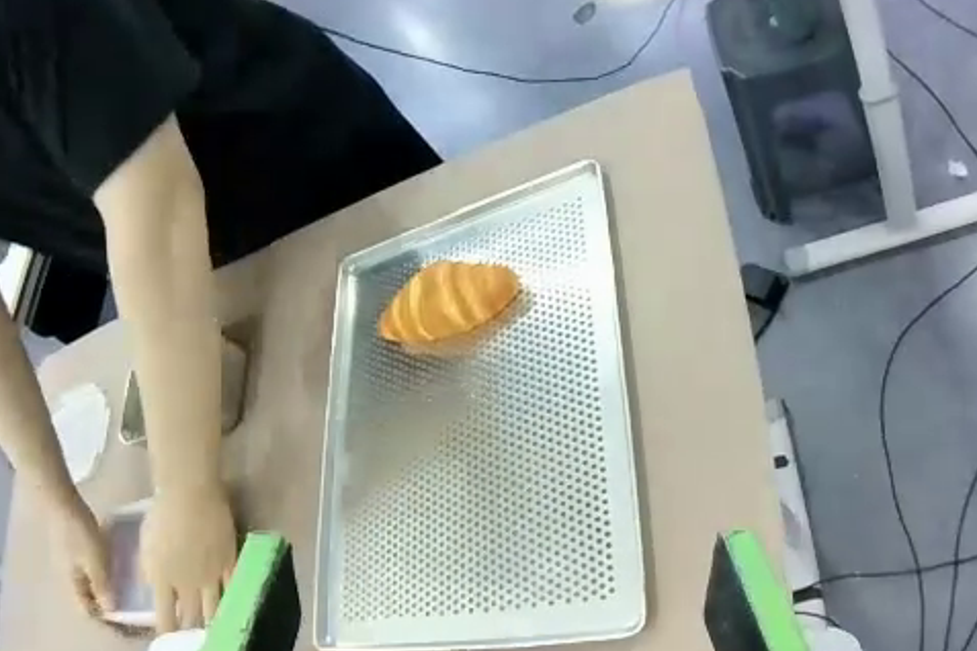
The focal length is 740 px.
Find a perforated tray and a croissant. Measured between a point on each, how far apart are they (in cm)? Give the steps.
Perforated tray: at (480, 525), depth ~ 57.8 cm
Croissant: at (447, 299), depth ~ 63.2 cm
Offset in the image plane ~ 18.4 cm
Depth offset = 63.2 - 57.8 = 5.4 cm
Straight-line distance = sqrt(offset in the image plane**2 + depth offset**2) = sqrt(18.4**2 + 5.4**2) = 19.2 cm
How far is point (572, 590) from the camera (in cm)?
51.6
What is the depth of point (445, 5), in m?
2.537
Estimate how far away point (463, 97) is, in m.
2.227
